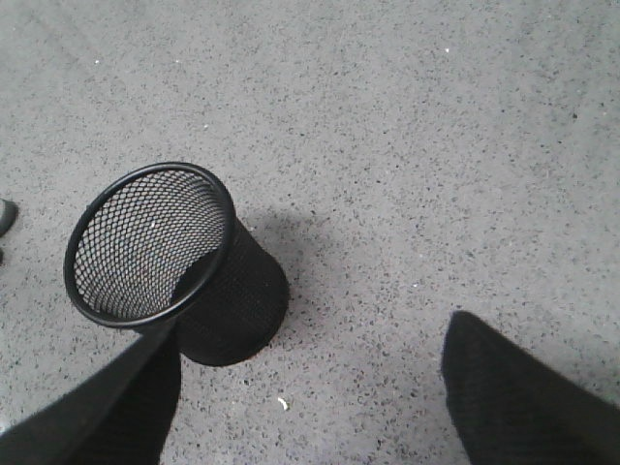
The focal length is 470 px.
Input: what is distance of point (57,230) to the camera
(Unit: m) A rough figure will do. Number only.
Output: 0.38
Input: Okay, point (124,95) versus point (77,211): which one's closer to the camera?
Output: point (77,211)
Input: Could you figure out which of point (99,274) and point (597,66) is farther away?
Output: point (597,66)
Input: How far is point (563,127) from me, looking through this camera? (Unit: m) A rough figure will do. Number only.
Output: 0.31
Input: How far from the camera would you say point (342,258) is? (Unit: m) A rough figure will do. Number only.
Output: 0.30
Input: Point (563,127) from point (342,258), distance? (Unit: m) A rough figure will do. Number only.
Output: 0.17
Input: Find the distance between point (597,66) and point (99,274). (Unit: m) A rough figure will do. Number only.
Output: 0.34
